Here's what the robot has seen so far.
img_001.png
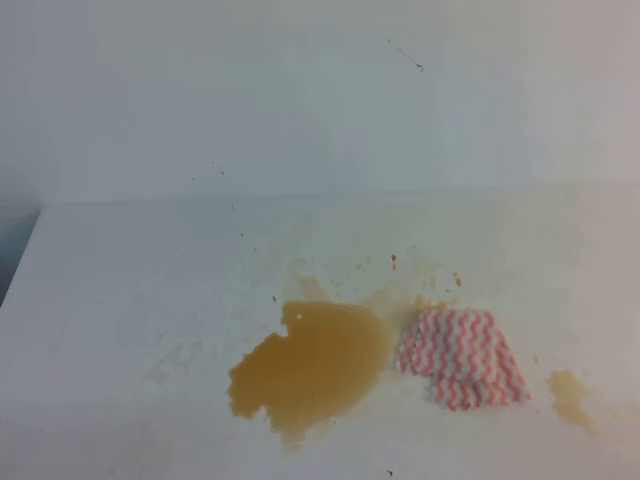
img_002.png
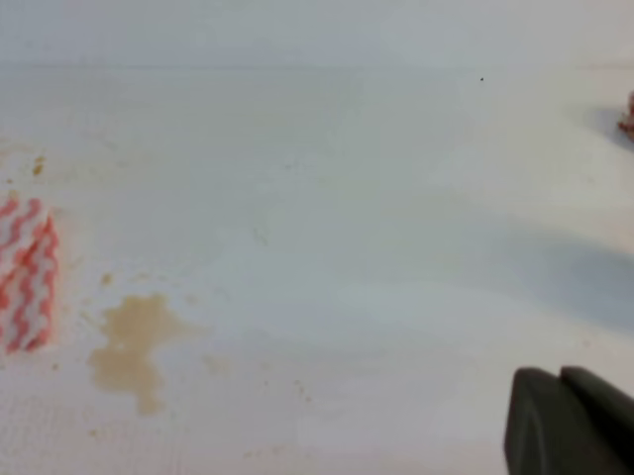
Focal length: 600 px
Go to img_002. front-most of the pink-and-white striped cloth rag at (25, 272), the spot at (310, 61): the pink-and-white striped cloth rag at (25, 272)
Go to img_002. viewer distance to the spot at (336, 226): 395 mm
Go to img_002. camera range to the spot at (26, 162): 423 mm
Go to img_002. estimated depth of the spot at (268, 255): 368 mm
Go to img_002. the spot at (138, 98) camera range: 500 mm
